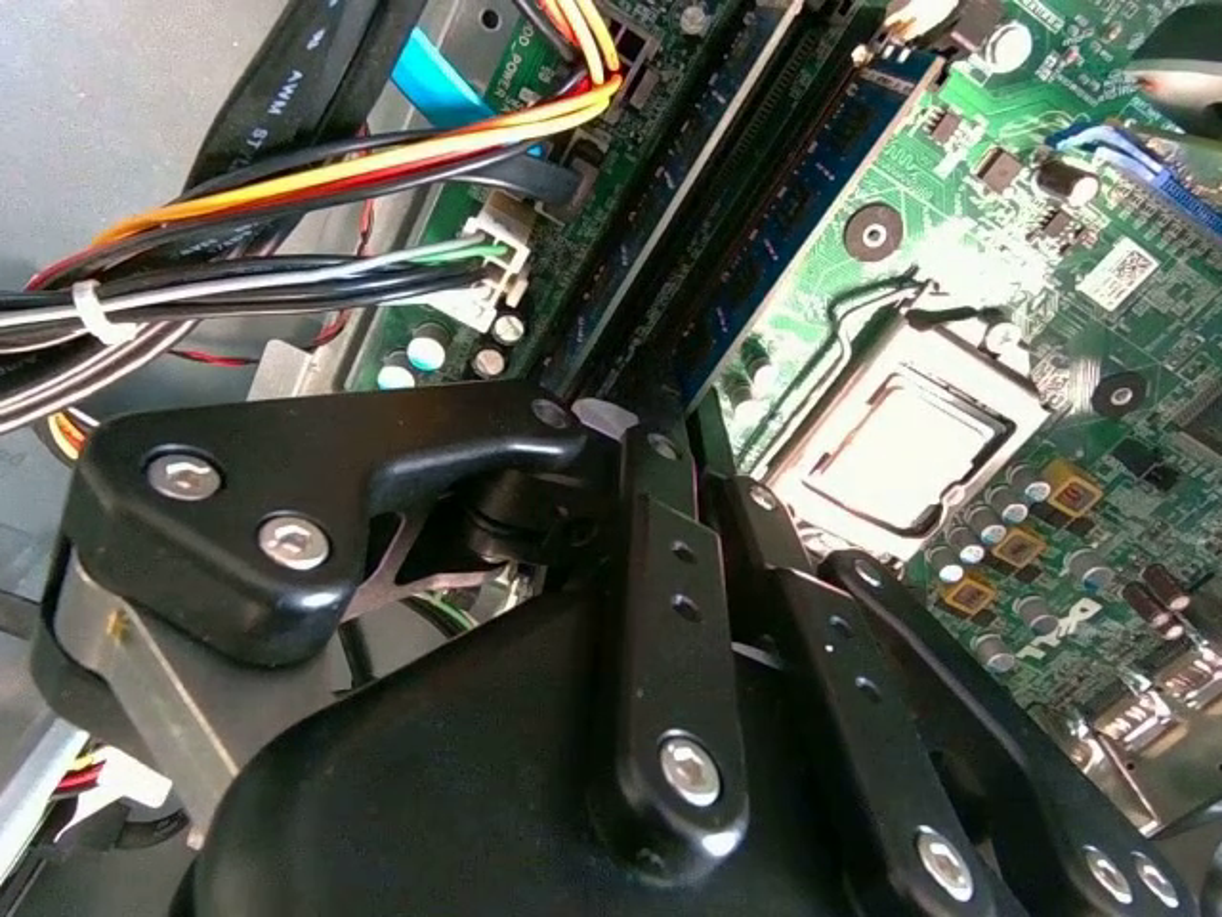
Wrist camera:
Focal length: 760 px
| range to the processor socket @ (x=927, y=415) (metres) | 0.171 |
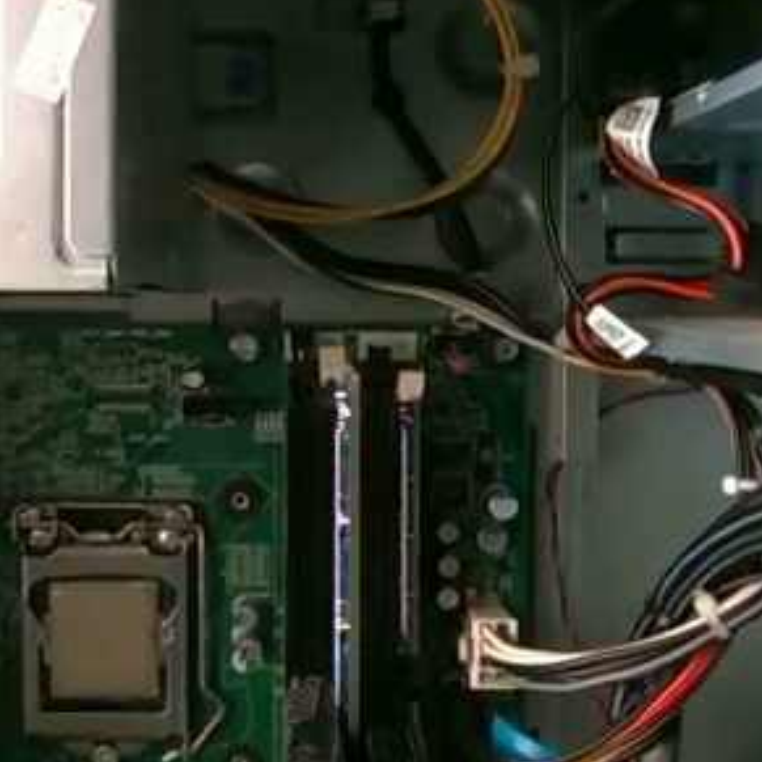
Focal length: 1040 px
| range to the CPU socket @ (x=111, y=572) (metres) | 0.286 |
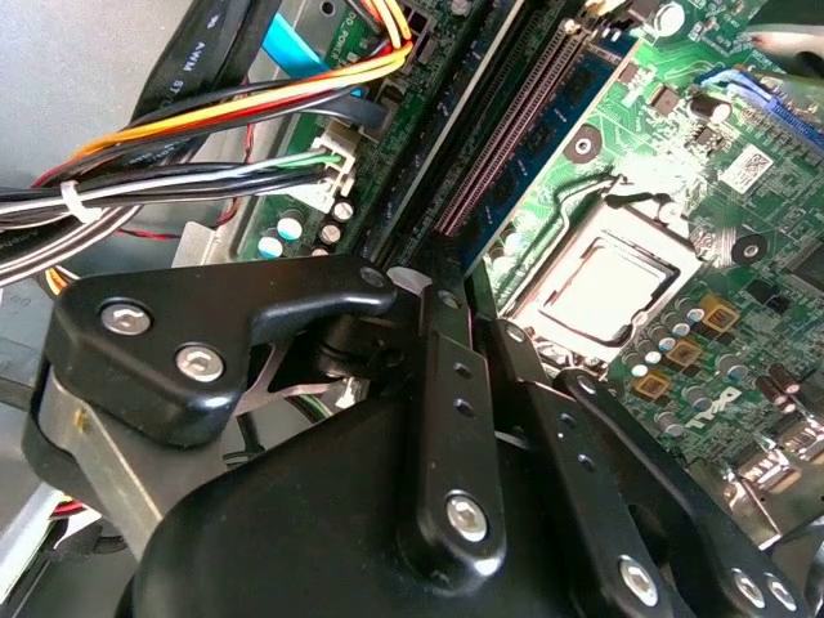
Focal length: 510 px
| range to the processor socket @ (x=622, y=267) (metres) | 0.174 |
